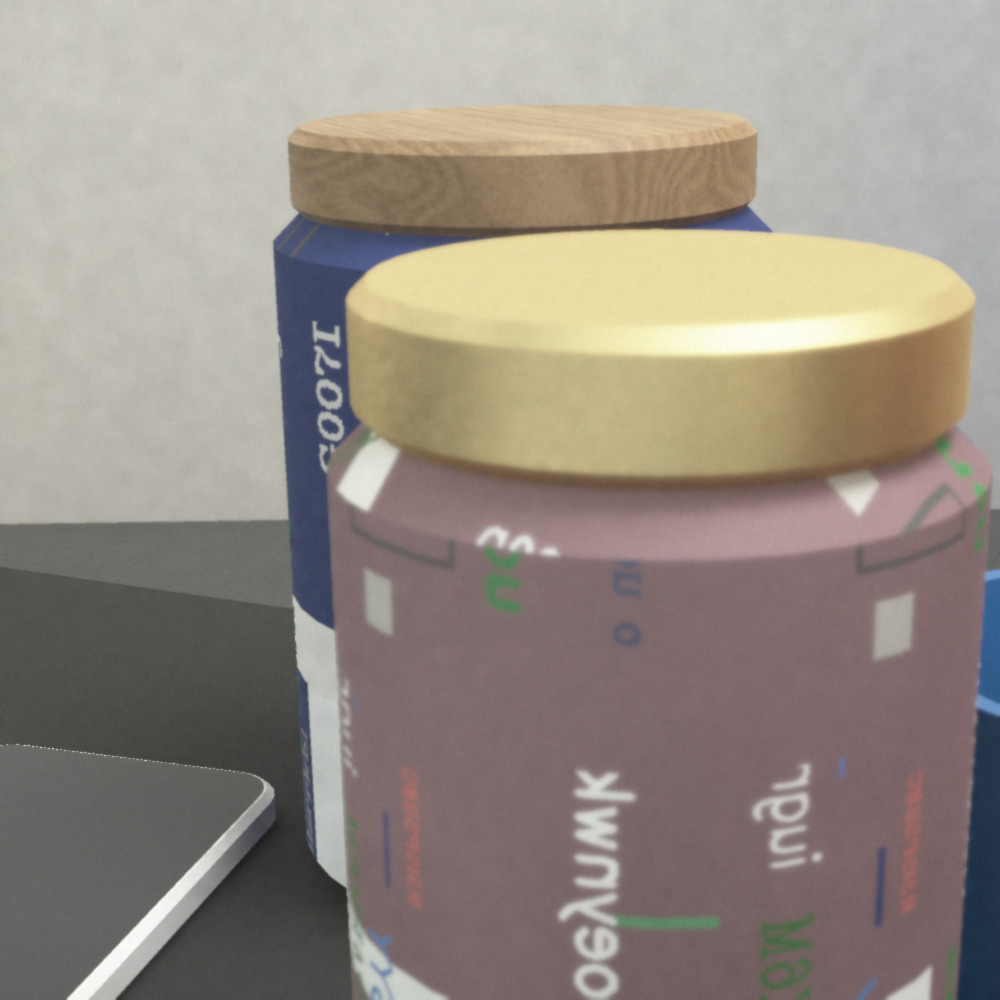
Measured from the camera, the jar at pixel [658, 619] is 15.3 cm away.
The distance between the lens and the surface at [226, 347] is 329.6 cm.
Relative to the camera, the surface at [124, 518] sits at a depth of 339.9 cm.
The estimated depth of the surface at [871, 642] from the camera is 15.8 cm.
